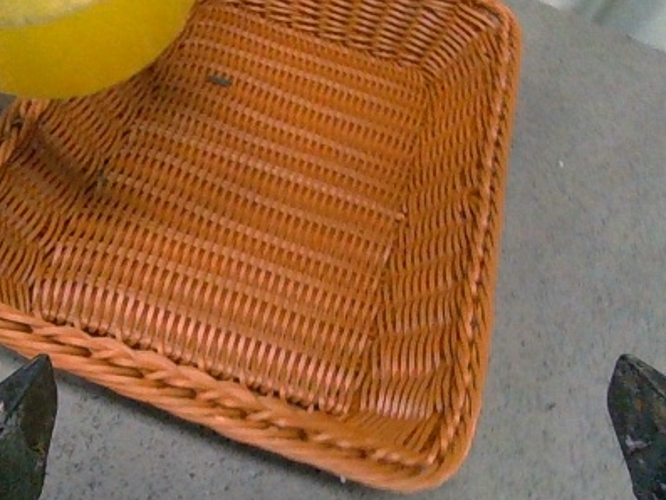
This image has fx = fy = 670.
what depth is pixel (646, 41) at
Depth: 63.4 centimetres.
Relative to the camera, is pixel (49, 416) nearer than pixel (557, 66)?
yes
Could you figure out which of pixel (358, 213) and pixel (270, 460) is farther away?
I'd go with pixel (358, 213).
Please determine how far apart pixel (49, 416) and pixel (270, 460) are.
The distance is about 22.5 centimetres.
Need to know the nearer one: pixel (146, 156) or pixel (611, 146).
Pixel (146, 156) is closest.
